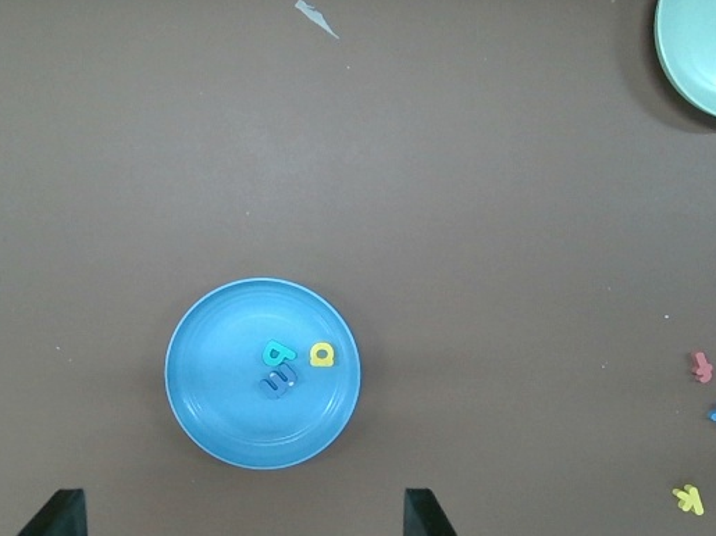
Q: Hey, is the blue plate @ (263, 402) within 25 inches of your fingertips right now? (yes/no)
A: yes
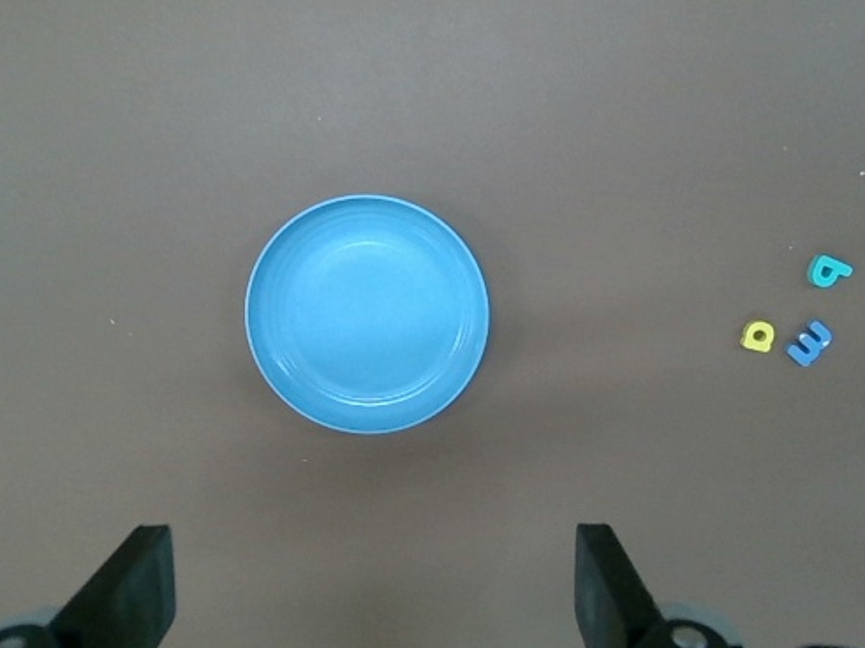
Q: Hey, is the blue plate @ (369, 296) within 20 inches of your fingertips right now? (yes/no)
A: yes
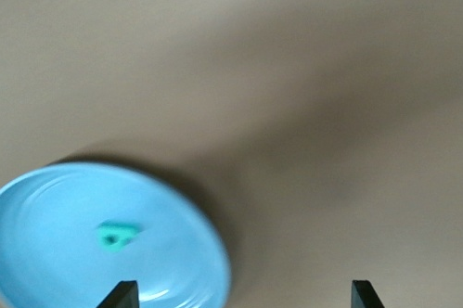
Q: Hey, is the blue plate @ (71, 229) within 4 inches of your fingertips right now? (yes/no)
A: no
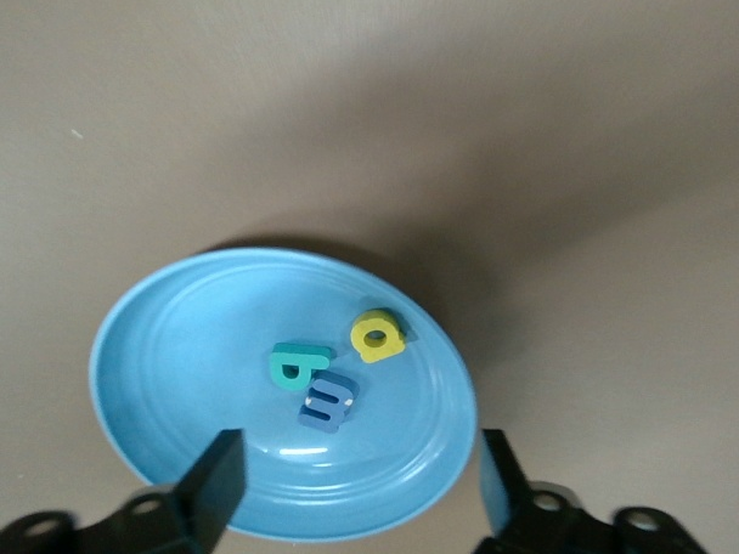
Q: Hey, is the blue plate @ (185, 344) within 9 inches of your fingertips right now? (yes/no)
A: yes
